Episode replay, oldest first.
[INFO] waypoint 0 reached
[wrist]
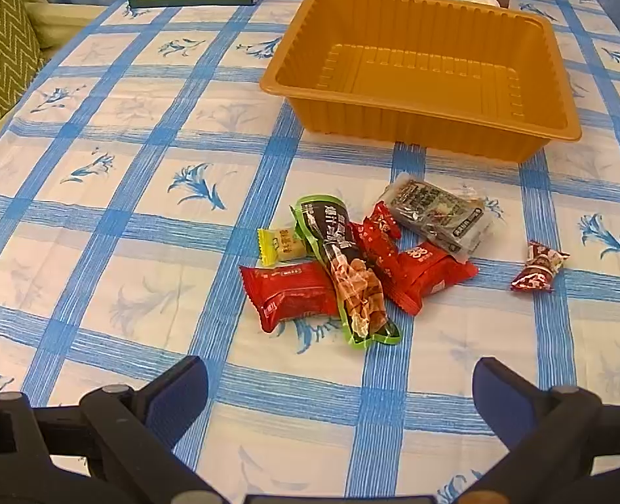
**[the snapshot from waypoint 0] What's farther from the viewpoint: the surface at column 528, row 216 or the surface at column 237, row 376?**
The surface at column 528, row 216.

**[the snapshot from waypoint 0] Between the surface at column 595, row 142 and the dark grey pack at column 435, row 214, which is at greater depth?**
The surface at column 595, row 142.

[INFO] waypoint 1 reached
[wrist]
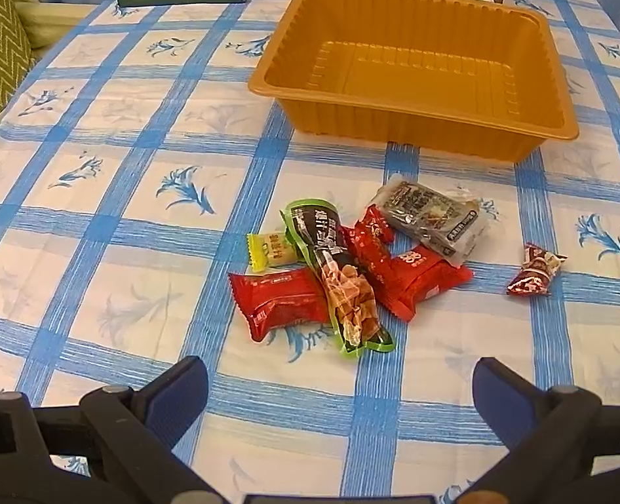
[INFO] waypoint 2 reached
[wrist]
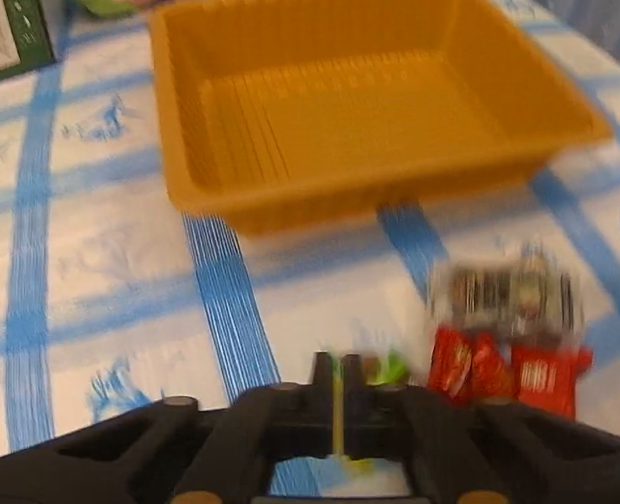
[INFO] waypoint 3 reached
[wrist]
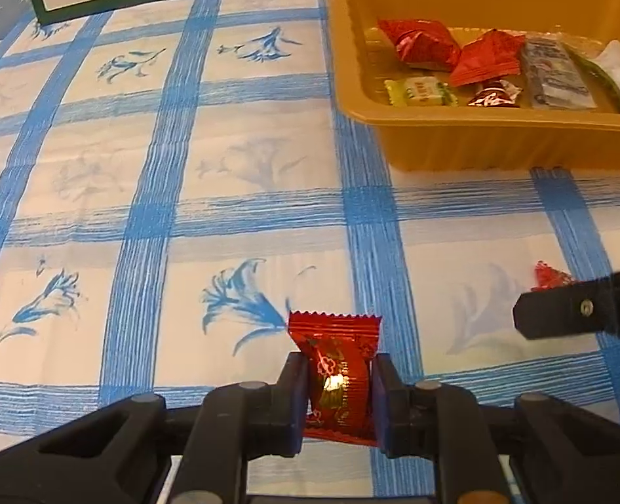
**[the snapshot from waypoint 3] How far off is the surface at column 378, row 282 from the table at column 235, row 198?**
Approx. 94 millimeters.

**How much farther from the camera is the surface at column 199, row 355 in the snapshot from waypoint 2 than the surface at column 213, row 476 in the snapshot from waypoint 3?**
175 millimeters.

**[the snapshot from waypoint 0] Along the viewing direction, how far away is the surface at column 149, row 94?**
Approx. 503 millimeters.

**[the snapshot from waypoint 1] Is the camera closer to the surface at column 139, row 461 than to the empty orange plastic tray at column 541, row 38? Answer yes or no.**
Yes.

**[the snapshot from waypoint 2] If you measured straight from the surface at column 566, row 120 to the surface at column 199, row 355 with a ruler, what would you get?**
Approx. 277 millimeters.

